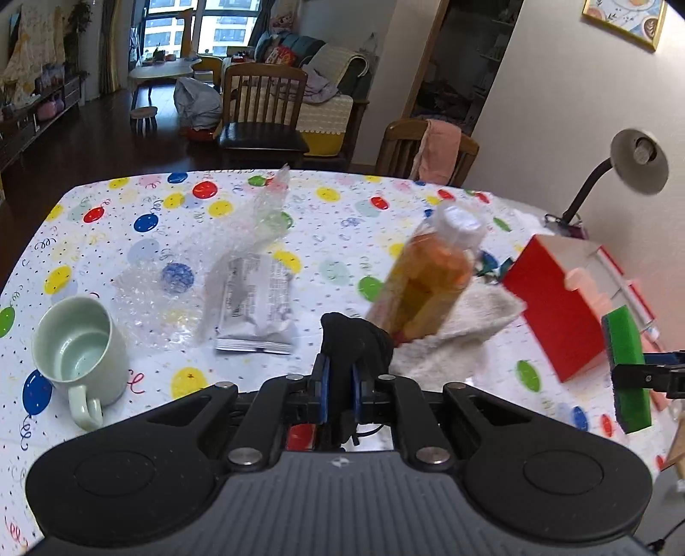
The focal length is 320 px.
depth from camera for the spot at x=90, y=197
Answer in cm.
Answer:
The depth is 40.5 cm.
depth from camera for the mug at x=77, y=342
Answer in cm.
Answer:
The depth is 22.5 cm.
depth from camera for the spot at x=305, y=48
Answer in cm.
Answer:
The depth is 228.1 cm.
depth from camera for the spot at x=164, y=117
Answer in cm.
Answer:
The depth is 242.2 cm.
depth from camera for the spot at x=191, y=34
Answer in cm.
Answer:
The depth is 289.4 cm.
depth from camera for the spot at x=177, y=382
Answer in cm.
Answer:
The depth is 26.1 cm.
